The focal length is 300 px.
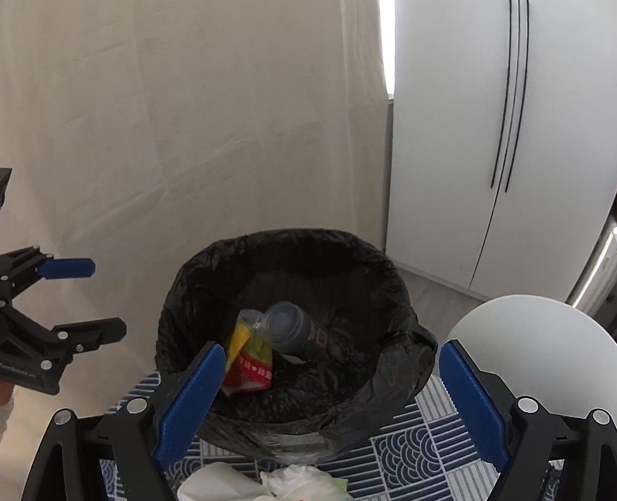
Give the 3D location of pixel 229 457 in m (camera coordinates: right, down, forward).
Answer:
(-0.105, 0.258, 0.297)

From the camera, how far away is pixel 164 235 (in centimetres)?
56.3

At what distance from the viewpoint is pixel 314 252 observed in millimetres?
355

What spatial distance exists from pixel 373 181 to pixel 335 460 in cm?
110.8

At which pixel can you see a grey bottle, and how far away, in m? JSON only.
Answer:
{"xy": [291, 323], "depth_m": 0.345}

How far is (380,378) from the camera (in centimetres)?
18.0

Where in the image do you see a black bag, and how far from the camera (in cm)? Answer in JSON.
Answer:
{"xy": [377, 281], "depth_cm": 29.7}

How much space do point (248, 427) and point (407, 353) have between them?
12.2 centimetres

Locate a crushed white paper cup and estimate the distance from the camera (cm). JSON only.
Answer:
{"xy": [232, 497], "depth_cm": 20.9}

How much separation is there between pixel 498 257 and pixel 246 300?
120.3 centimetres

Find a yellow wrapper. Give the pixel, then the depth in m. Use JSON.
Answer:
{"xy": [240, 335], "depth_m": 0.334}

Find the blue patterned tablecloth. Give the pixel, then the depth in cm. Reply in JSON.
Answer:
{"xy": [431, 455], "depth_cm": 27.3}

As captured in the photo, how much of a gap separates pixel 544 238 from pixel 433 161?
1.915 ft

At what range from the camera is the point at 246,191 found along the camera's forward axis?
0.71 meters

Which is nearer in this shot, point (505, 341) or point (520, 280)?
point (505, 341)

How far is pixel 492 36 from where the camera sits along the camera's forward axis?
0.68 meters

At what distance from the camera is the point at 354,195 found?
3.702 feet

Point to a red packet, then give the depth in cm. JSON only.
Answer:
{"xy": [252, 372], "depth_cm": 34.7}

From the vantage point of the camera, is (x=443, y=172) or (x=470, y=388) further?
(x=443, y=172)

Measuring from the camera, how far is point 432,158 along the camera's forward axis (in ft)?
3.71

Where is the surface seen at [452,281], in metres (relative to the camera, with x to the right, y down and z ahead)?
(0.738, 0.153, 1.387)

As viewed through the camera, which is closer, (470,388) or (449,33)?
(470,388)

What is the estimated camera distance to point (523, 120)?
784mm
